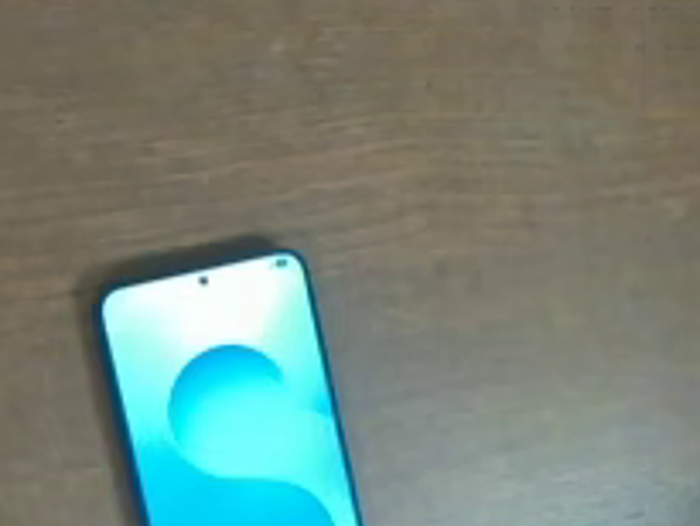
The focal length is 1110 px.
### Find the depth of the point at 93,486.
Roughly 36.6 centimeters

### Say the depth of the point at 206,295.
Roughly 37.4 centimeters

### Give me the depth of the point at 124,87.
Roughly 38.2 centimeters

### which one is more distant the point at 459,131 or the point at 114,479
The point at 459,131

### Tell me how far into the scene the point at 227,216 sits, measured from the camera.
Roughly 39.2 centimeters

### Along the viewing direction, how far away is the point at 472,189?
Roughly 43.2 centimeters

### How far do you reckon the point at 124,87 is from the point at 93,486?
Roughly 13.6 centimeters

